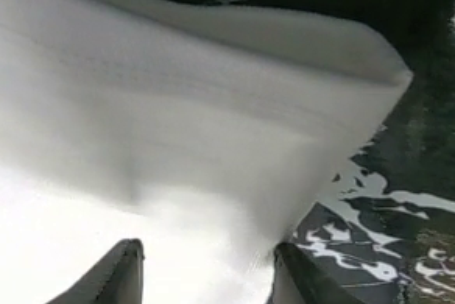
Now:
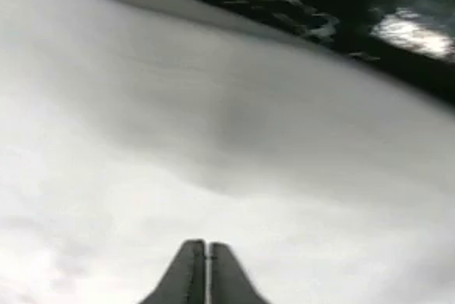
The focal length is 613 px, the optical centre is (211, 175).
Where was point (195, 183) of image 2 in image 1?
out of view
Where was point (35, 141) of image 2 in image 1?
out of view
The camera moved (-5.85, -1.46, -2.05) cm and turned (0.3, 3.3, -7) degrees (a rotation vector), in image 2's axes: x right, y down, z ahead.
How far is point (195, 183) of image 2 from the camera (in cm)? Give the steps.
Match in image 1: out of view, so can't triangulate
Depth ≈ 16.3 cm
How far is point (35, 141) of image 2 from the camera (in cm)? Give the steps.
Match in image 1: out of view, so can't triangulate
Depth ≈ 17.0 cm
